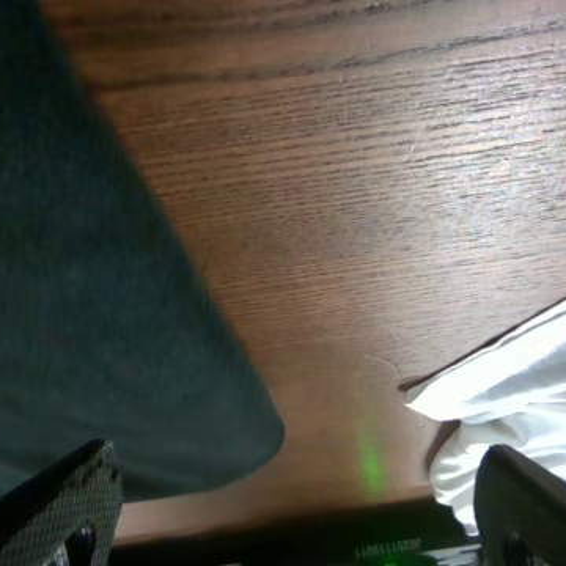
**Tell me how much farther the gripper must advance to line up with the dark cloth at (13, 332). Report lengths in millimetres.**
75 millimetres

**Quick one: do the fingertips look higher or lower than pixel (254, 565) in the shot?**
higher

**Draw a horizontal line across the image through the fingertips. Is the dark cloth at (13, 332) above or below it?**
above

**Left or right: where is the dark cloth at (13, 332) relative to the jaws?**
left

